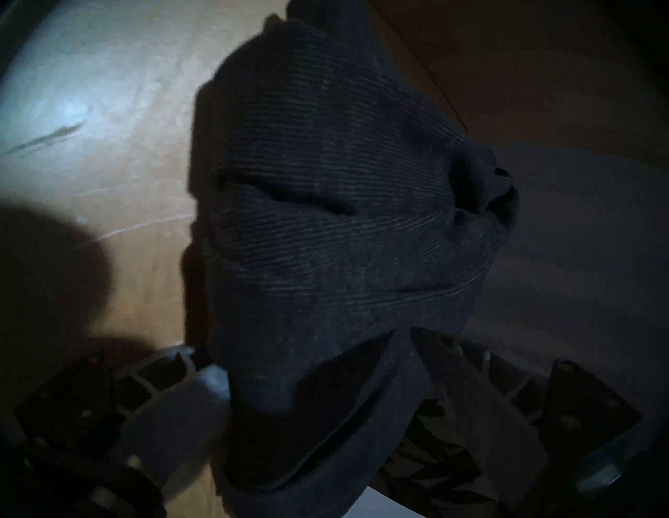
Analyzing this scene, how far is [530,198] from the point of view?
743 millimetres

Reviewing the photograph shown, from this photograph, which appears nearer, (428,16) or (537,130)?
(428,16)

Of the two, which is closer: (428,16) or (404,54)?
(428,16)

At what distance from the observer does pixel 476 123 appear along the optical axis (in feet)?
0.982

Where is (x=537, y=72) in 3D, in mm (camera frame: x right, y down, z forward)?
(167, -149, 159)

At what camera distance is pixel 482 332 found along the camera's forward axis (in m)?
0.862

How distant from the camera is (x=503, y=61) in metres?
0.161

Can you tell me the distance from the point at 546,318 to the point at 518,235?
0.291 metres

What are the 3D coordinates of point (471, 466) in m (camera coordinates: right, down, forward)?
(0.440, 0.655, 0.663)

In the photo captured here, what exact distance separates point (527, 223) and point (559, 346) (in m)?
0.419

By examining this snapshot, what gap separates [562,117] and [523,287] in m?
0.722

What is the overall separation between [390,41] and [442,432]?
1266mm

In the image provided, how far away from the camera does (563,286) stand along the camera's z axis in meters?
0.697

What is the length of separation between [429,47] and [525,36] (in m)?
0.071

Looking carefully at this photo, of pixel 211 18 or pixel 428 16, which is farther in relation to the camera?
pixel 428 16

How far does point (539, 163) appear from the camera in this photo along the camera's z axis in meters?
0.716

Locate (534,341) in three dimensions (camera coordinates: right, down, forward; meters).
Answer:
(0.684, 0.283, 0.758)

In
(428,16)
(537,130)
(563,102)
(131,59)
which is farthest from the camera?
(537,130)

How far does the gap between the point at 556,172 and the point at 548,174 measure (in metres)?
0.027

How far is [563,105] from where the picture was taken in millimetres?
194

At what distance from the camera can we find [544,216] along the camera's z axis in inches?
28.46

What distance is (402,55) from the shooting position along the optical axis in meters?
0.161

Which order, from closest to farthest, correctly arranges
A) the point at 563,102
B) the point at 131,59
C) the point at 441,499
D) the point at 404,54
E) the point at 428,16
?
the point at 131,59, the point at 428,16, the point at 404,54, the point at 563,102, the point at 441,499
